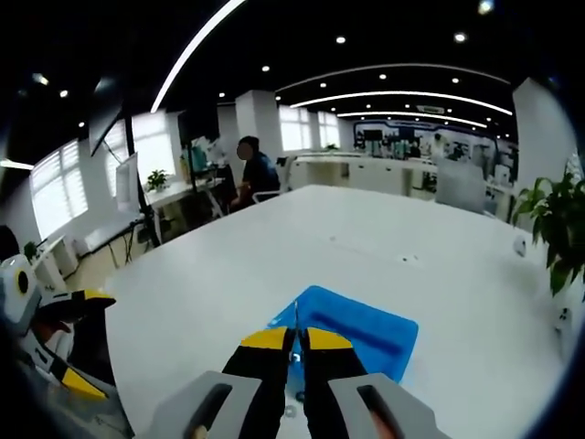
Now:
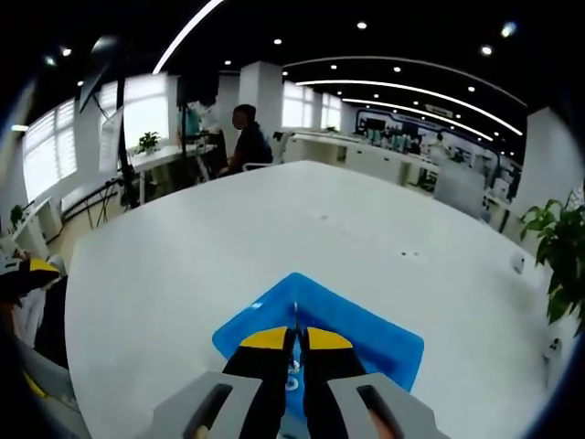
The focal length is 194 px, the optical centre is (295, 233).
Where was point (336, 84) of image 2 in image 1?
[329, 101]
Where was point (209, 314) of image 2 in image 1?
[246, 327]
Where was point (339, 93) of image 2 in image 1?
[333, 110]
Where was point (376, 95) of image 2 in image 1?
[368, 105]
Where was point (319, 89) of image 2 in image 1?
[313, 108]
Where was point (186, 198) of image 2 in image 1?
[208, 234]
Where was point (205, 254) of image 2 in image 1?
[235, 281]
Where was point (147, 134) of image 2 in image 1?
[155, 173]
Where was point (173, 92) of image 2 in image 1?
[174, 129]
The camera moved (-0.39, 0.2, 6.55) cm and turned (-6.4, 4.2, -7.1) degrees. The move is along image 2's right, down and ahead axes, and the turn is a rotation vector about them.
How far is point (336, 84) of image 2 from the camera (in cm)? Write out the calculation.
Same point in image 1: (329, 101)
Lens distortion: too large to triangulate
Depth by eye ≈ 426.4 cm
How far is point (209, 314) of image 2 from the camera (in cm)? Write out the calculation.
Same point in image 1: (246, 327)
Lens distortion: too large to triangulate
Depth by eye ≈ 21.6 cm
